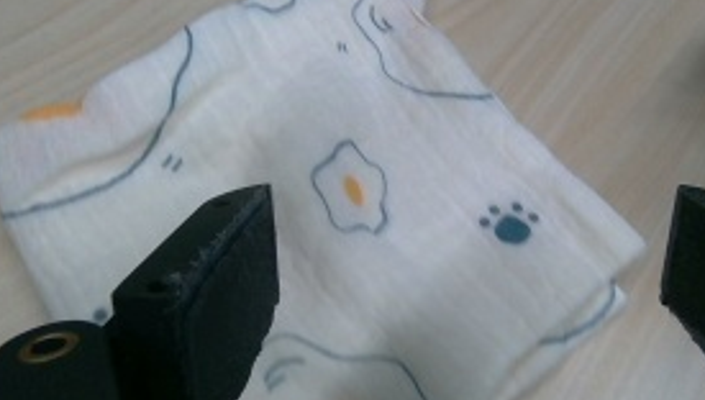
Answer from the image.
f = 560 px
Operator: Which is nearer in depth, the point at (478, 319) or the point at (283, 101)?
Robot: The point at (478, 319)
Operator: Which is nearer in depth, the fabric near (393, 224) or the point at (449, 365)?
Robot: The point at (449, 365)
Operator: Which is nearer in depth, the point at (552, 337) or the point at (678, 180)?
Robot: The point at (552, 337)
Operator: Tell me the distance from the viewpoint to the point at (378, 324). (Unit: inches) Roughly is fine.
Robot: 6 in
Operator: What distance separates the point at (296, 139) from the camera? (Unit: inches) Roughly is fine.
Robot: 7 in
